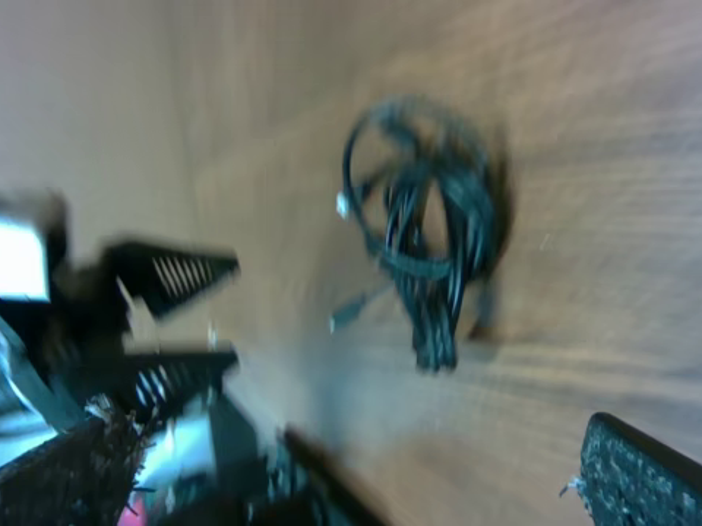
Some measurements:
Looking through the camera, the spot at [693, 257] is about 16.4cm away.
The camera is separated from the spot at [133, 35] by 88.7cm.
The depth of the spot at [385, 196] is 32.7cm.
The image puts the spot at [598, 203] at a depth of 19.3cm.
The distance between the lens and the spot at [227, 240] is 73.6cm.
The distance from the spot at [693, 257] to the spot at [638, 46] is 8.0cm.
